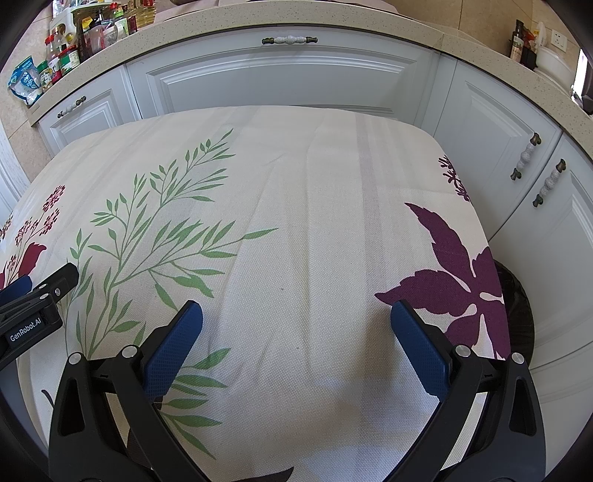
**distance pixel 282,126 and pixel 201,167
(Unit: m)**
0.10 meters

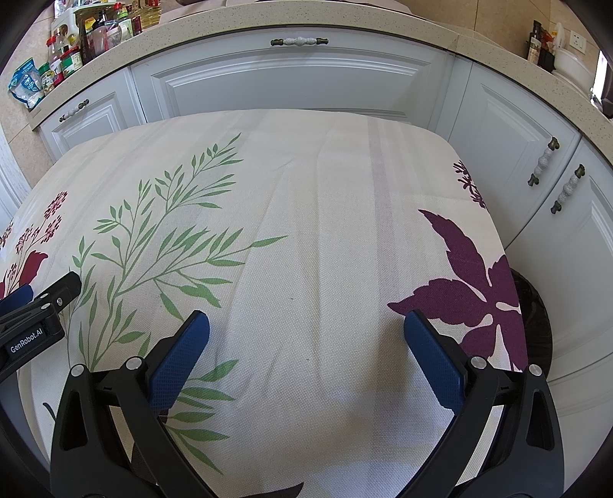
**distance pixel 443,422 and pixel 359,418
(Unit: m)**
0.04 meters

